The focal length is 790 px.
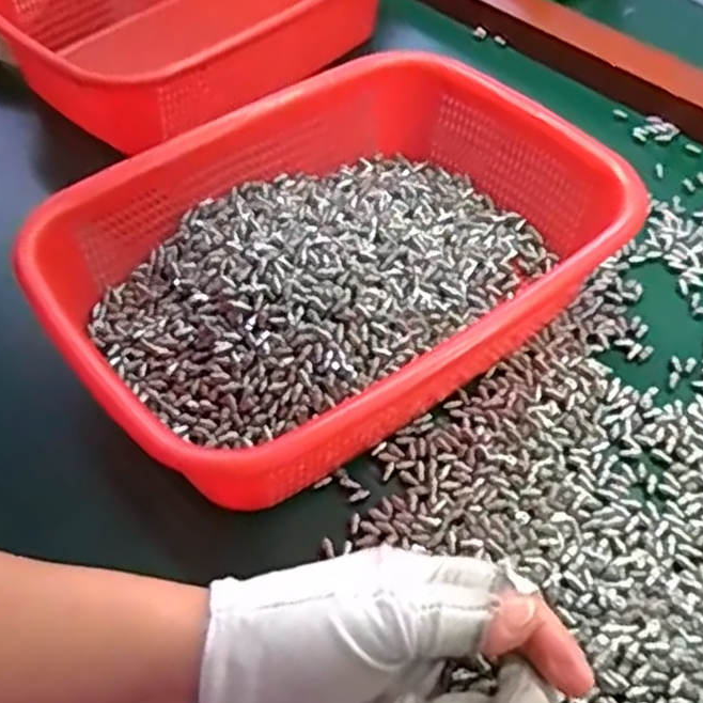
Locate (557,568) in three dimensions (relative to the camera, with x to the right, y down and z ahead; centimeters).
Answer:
(8.7, 9.2, 33.8)

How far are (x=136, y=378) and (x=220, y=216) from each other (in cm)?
10.7

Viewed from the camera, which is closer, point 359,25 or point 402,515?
point 402,515

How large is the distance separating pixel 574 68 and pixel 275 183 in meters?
0.28

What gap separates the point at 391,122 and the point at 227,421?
0.23m

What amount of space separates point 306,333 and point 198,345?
0.186 ft

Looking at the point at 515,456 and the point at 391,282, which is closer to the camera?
the point at 515,456

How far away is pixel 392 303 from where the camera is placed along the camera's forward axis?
1.341 feet

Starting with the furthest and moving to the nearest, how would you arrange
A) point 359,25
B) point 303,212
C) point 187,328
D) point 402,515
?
point 359,25 → point 303,212 → point 187,328 → point 402,515

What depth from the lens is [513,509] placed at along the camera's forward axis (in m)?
0.36

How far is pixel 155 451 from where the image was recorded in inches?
12.35

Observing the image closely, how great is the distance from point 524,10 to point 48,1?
37.0cm

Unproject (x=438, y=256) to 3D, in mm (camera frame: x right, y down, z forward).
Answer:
(48, -53, 445)

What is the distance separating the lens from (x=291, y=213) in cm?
44.4

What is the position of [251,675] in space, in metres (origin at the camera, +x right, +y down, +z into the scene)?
(-0.032, 0.103, 0.248)

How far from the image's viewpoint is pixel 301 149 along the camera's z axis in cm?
48.6

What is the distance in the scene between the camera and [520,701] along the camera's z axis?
0.25m

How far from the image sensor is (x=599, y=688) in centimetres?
31.1

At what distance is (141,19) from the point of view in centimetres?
66.5

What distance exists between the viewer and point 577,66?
61.0cm

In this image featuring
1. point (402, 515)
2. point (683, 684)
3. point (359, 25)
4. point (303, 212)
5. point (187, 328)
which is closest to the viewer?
point (683, 684)

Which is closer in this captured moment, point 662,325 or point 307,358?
point 307,358

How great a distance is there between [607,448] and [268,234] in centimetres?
20.3
